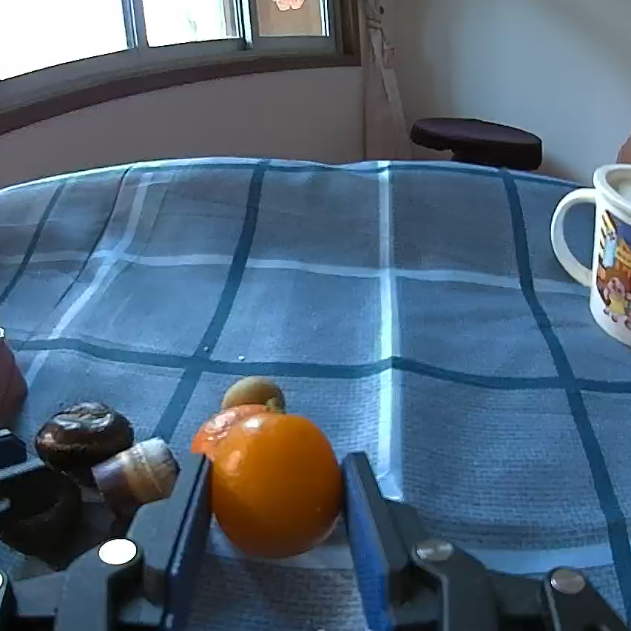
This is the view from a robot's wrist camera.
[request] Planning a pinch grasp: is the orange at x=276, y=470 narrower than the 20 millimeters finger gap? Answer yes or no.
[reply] no
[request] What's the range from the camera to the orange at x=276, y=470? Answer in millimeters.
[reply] 106
